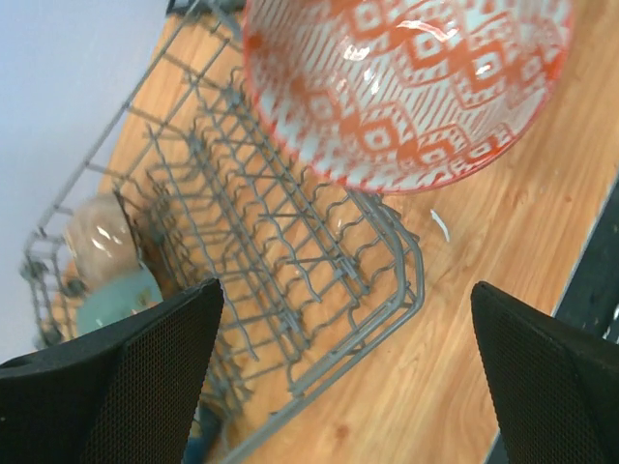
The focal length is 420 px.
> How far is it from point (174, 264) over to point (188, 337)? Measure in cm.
Best guess: 47.2cm.
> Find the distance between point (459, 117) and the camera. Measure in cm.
Close to 17.5cm.
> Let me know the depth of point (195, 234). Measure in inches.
Approximately 21.2in.
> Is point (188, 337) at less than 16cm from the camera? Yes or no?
yes
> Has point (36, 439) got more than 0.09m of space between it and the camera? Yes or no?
no
